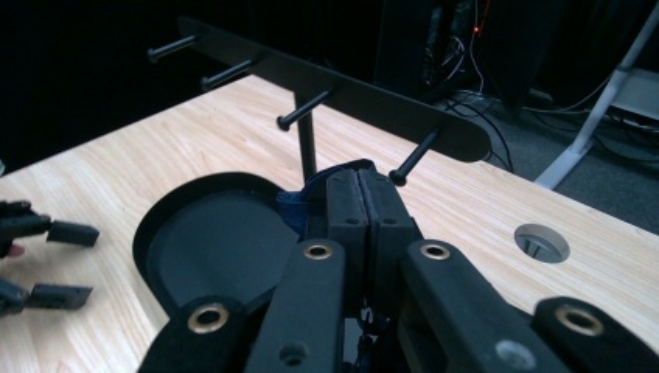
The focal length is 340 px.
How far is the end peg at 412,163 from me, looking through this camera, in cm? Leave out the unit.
14.9
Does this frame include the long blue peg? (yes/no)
no
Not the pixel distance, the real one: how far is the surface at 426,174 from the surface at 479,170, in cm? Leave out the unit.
6.7
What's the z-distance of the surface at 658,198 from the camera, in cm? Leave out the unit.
123.6
